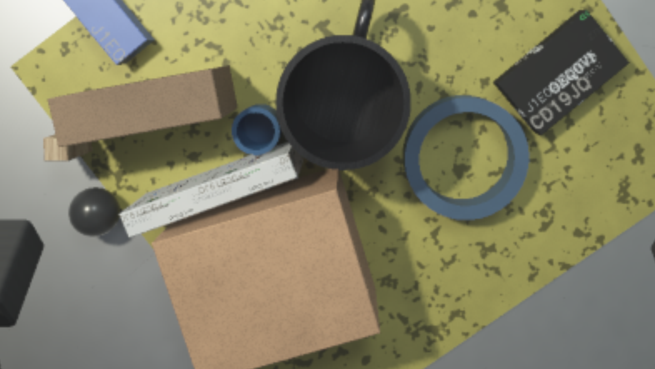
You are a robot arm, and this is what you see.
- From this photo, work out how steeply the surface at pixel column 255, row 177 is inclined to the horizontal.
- Approximately 1°
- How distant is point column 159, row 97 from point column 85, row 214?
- Approximately 12.4cm
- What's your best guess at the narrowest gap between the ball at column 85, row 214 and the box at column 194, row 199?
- Approximately 1.9cm
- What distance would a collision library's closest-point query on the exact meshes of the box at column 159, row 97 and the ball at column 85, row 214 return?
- Approximately 4.2cm
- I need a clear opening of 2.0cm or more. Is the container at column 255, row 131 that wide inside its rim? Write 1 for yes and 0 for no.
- 1
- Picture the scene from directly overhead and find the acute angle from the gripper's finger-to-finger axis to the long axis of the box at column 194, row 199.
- Approximately 20°
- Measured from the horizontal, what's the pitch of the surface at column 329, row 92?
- Approximately 0°
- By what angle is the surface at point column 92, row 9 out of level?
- Approximately 0°
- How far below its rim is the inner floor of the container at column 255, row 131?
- Approximately 3.3cm
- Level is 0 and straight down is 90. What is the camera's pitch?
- Approximately 78°
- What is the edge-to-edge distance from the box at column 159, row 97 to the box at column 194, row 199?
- Approximately 4.0cm
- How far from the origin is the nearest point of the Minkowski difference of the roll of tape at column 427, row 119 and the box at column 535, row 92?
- Approximately 0.7cm
